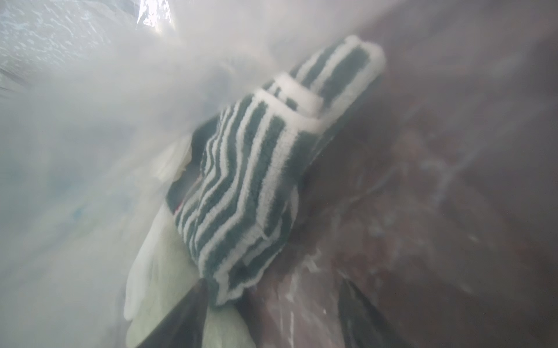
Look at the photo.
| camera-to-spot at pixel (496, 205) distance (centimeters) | 8 |
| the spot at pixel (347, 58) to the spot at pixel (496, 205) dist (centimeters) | 8 |
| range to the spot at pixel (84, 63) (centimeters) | 44 |
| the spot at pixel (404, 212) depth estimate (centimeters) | 10 |
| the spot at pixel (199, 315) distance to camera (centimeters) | 8 |
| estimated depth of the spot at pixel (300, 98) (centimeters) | 9 |
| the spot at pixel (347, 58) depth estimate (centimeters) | 9 |
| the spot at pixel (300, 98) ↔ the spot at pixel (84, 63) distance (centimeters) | 59 |
